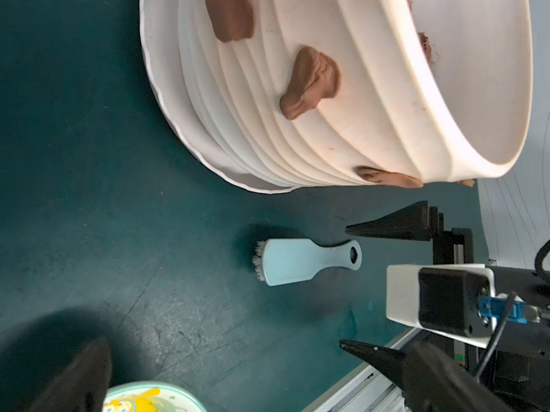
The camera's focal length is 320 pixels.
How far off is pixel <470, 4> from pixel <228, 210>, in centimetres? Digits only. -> 23
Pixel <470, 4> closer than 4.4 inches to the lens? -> no
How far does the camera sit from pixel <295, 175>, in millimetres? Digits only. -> 204
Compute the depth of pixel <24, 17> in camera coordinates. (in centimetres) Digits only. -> 16
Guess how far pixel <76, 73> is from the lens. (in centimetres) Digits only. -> 18
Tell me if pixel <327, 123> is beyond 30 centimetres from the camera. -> no
